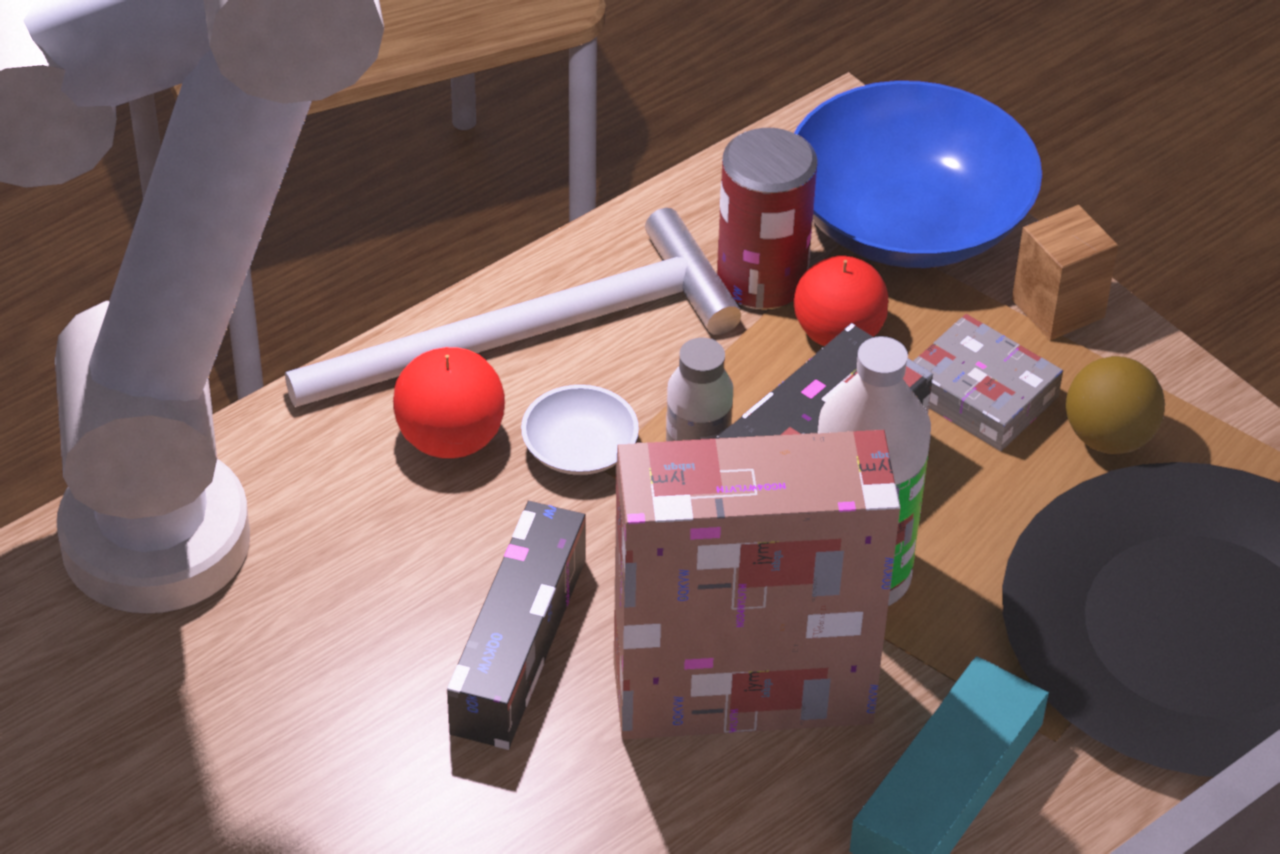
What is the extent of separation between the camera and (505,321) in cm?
207.6

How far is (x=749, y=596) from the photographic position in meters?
1.767

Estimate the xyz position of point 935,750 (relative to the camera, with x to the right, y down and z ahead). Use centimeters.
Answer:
(18.1, 19.9, 181.7)

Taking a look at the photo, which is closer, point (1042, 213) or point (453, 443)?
point (453, 443)

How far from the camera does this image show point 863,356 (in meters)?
1.805

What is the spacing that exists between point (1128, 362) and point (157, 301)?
66.3cm

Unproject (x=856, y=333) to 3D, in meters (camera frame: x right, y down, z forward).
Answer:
(0.147, -0.063, 2.005)

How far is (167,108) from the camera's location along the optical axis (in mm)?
3540

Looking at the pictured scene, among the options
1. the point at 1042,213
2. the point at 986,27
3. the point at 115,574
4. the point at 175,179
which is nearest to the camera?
the point at 175,179

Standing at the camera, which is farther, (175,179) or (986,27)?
(986,27)

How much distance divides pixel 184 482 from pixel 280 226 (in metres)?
1.583

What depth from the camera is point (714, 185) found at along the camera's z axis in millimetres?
2210

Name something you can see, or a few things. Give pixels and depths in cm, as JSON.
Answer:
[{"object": "block", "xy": [1064, 272], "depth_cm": 205.4}, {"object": "bowl", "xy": [919, 172], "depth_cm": 221.3}]

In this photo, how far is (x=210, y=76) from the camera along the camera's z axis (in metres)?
1.656

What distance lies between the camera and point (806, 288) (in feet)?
6.772

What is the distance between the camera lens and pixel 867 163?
221.2 cm

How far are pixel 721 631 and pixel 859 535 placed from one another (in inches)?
4.48

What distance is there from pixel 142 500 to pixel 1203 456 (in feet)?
2.364
